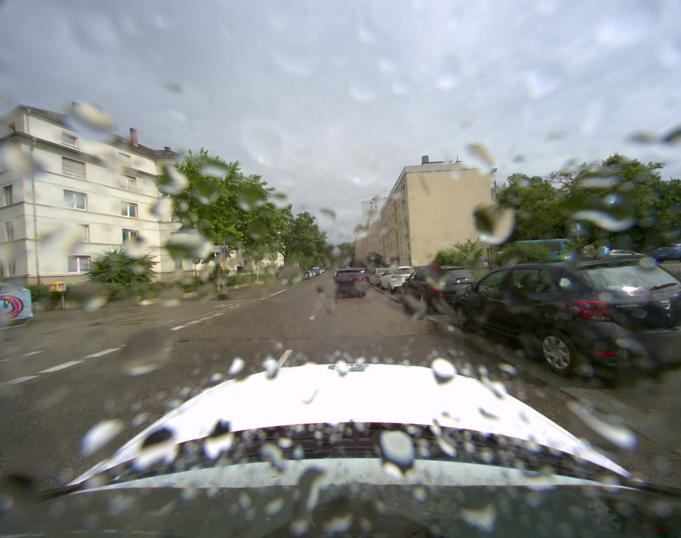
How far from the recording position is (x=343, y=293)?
12992 millimetres

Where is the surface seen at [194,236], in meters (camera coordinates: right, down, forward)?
(-10.20, -2.09, 17.27)

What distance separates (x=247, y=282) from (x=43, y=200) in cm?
1823

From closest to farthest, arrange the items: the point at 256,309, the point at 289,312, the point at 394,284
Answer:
the point at 289,312
the point at 256,309
the point at 394,284

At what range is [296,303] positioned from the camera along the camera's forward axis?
39.7 feet

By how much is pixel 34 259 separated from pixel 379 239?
6515 centimetres

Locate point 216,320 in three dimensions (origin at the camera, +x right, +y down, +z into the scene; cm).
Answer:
(-404, 164, 800)

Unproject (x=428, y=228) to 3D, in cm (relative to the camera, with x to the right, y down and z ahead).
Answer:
(1238, -574, 3768)

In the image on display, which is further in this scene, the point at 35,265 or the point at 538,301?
the point at 35,265

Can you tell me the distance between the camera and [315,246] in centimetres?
4510

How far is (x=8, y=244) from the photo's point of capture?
22.0 m

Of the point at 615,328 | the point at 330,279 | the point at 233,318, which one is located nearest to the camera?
the point at 615,328

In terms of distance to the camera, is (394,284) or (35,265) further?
(35,265)

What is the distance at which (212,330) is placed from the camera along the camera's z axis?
668 centimetres

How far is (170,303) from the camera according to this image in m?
14.0

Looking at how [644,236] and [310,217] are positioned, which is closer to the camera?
[644,236]

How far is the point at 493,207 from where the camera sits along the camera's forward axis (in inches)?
1519

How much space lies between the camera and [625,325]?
9.76 ft

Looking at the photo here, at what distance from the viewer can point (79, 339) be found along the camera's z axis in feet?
21.5

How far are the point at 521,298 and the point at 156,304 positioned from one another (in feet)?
55.2

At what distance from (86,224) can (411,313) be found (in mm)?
32263

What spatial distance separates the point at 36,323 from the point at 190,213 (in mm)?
10136

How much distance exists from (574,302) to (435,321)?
16.2ft
